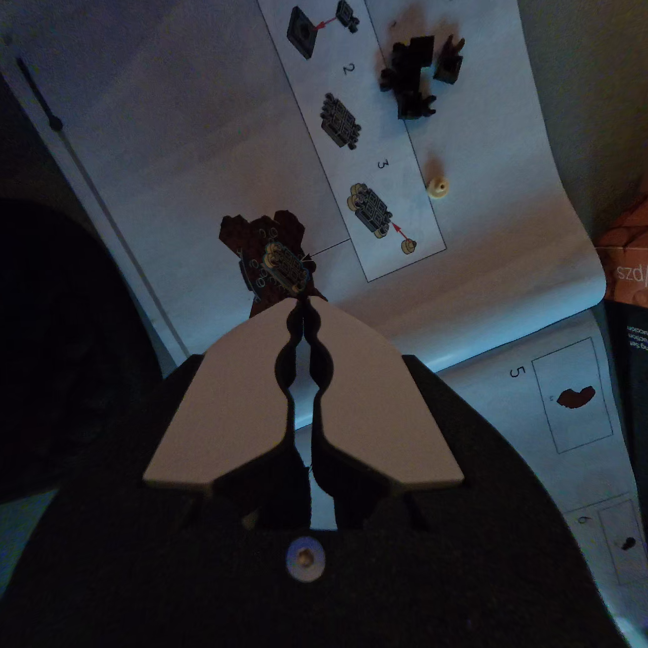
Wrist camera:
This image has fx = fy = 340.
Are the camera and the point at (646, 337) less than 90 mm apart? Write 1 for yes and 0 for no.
0
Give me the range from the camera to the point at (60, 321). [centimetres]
Approx. 12.7 cm.
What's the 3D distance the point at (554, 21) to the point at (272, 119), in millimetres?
Approx. 105 mm.
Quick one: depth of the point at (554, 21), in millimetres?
Approx. 124 mm.
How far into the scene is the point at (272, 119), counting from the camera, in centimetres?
Approx. 12.8 cm.
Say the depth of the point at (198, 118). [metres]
Approx. 0.126 m.
